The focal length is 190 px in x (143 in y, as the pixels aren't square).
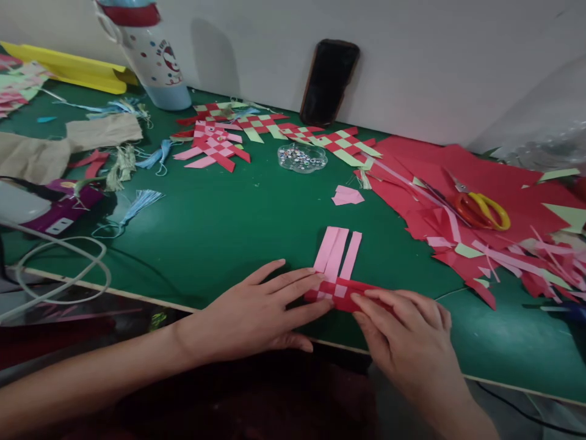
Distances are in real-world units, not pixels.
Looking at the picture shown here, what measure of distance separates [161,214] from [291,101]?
0.440 m

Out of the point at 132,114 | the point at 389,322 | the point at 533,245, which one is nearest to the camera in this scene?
the point at 389,322

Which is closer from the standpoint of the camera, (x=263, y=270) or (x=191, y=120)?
(x=263, y=270)

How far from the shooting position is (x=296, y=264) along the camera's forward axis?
27.1cm

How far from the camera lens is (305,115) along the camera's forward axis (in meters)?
0.436

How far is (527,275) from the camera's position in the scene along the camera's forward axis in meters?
0.308

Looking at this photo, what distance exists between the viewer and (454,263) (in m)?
0.301

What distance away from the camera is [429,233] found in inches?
12.77

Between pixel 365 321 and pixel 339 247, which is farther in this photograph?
pixel 339 247

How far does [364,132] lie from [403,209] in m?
0.276

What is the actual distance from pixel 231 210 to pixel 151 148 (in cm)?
23.3

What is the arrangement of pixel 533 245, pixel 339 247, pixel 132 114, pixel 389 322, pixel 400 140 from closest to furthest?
pixel 389 322, pixel 339 247, pixel 533 245, pixel 132 114, pixel 400 140

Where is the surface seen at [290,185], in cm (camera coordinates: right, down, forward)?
(-0.3, -8.3, 34.9)

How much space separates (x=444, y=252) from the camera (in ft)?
1.010

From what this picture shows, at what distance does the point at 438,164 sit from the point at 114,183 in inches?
24.36

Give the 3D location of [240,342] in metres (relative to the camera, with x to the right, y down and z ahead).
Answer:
(-0.049, 0.151, 0.179)

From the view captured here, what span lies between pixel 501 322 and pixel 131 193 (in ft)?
1.955

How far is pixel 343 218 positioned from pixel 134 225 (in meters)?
0.318

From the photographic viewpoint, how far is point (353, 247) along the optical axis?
0.962 ft

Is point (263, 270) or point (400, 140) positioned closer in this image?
point (263, 270)

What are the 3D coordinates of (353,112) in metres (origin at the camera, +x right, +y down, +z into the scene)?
(0.143, -0.333, 0.448)

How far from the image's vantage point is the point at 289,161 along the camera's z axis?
376mm

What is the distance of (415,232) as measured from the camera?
32.2cm
